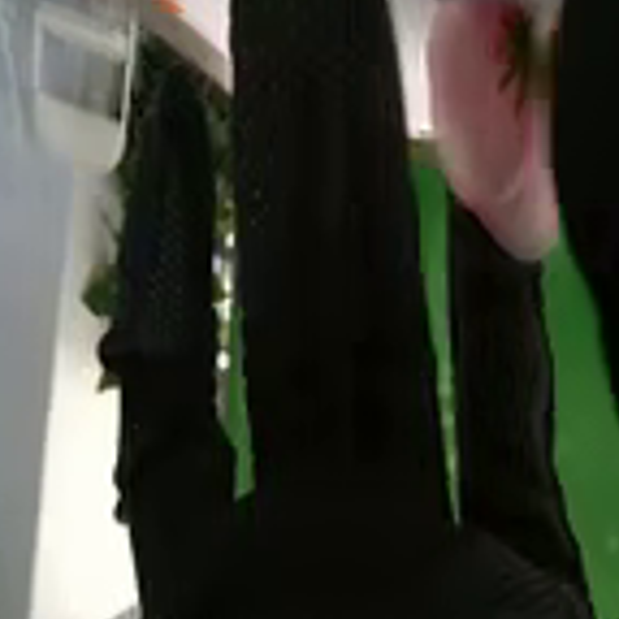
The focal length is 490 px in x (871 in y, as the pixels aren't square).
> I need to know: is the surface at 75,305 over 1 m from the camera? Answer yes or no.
Yes
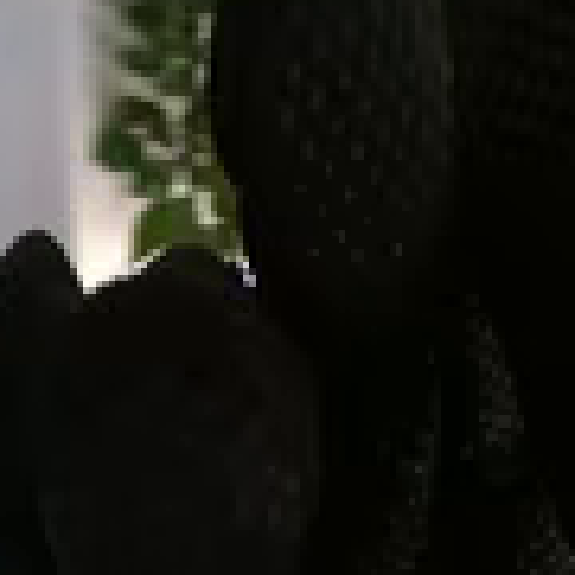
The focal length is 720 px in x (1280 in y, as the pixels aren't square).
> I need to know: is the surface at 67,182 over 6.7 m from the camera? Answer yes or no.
No
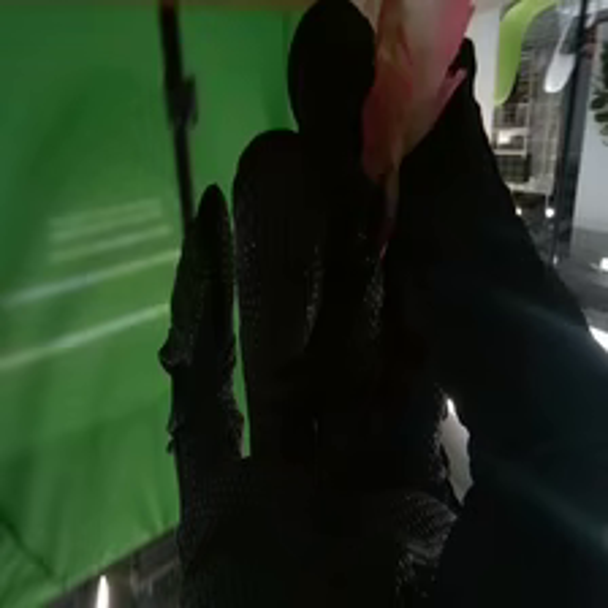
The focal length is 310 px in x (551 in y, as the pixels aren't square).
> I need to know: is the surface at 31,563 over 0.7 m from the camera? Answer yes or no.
Yes
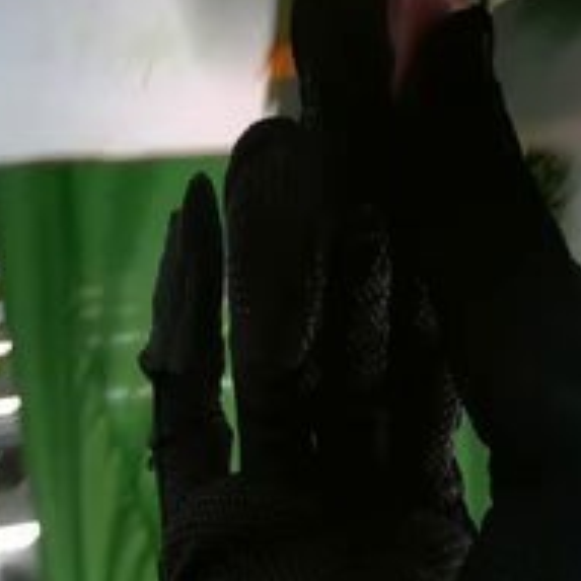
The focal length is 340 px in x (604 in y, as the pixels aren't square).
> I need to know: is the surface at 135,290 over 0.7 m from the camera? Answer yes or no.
Yes
